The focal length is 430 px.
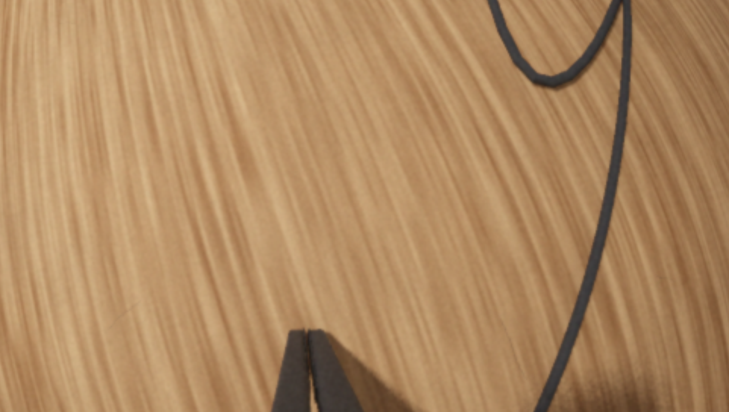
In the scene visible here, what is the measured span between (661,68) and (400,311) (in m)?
0.170

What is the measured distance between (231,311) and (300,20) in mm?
115

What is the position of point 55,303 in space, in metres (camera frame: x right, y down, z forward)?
(-0.115, 0.038, 0.127)

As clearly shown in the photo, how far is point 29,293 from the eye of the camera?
126mm

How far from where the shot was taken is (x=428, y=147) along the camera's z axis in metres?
0.149

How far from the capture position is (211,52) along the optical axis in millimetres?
154

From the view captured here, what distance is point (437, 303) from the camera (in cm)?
13.6

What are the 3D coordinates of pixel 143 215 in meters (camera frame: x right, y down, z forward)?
(-0.078, 0.004, 0.137)

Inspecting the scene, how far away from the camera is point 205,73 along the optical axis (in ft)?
0.496

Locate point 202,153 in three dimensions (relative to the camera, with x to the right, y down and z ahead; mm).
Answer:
(-58, -19, 144)

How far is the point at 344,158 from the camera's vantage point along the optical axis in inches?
5.75

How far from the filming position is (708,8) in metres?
0.183

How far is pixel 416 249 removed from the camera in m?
0.140

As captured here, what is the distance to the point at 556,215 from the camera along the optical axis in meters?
0.146
